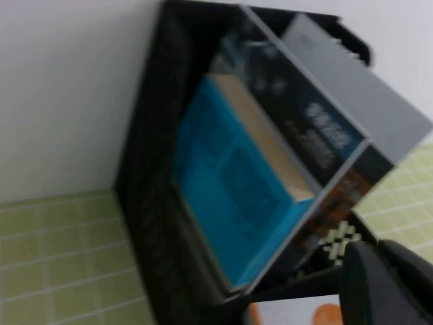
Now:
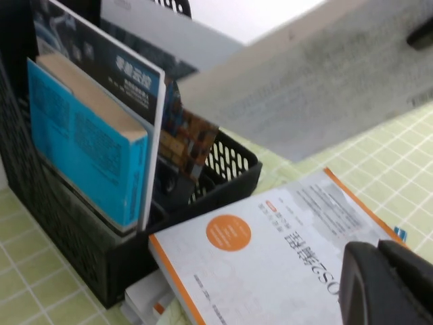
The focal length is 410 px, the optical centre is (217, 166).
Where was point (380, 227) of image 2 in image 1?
out of view
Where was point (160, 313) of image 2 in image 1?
out of view
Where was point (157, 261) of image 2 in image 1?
out of view
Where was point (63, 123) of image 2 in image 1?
[214, 151]
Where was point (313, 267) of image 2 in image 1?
out of view
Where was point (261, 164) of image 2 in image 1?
hidden
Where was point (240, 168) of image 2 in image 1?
hidden
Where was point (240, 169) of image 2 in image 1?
hidden
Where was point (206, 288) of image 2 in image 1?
out of view
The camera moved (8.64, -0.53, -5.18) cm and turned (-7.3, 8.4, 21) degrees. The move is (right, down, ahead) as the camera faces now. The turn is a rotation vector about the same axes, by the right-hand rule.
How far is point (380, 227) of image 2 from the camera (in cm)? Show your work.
In image 1: out of view, so can't triangulate
Depth: about 49.3 cm
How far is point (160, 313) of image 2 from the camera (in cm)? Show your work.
In image 1: out of view, so can't triangulate
Depth: about 42.1 cm
